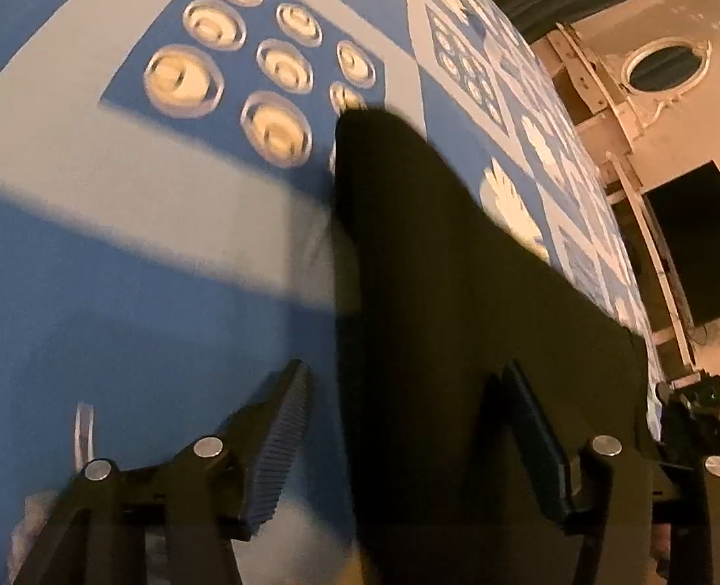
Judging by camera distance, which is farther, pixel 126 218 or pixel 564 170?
pixel 564 170

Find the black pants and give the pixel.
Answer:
(446, 299)

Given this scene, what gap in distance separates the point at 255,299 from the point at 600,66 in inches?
126.04

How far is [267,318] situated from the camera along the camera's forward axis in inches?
5.08

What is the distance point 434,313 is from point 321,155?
102 mm

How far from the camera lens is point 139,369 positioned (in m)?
0.09

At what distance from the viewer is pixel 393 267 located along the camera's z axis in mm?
116

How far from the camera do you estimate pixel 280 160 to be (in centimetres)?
15.8

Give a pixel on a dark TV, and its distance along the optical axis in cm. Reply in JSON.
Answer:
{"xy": [709, 240], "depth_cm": 142.6}

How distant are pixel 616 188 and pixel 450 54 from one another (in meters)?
2.01

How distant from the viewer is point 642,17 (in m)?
2.12

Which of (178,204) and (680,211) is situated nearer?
(178,204)

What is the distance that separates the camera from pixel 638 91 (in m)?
2.08

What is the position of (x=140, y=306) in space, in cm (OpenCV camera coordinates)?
(-6.1, 0.5, 10.0)

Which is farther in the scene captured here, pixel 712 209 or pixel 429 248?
pixel 712 209

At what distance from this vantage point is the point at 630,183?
1.81m

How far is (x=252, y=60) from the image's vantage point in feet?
0.54

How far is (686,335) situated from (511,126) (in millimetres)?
1656

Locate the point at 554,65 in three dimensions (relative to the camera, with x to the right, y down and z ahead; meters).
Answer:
(1.328, -1.586, 2.264)

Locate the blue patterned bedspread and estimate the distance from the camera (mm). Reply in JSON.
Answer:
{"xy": [77, 233], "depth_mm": 91}
